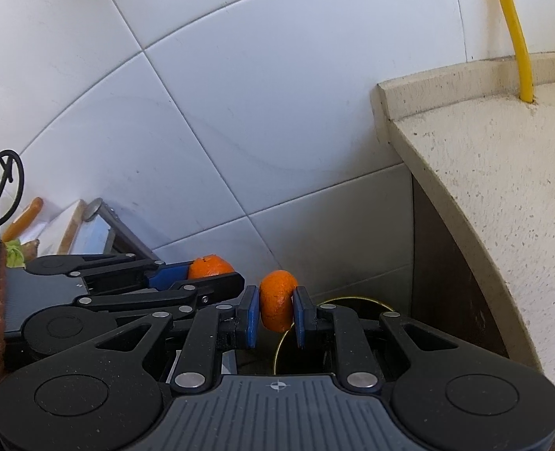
Along the viewing direction, how far away is the spot at (x=199, y=45)? Round it. -> 23 cm
How far would I have to move to get from the spot at (x=322, y=137) to the spot at (x=97, y=199) in a straight line? Round it. -> 30 cm
What's the camera's distance to the spot at (x=419, y=404)? Round it. -> 5 cm
Check whether the distance from the camera to the spot at (x=97, y=199) is below 70 cm. (Y/N) -> Y
How far does the camera sit from the spot at (x=322, y=137)? Round it. -> 32 cm
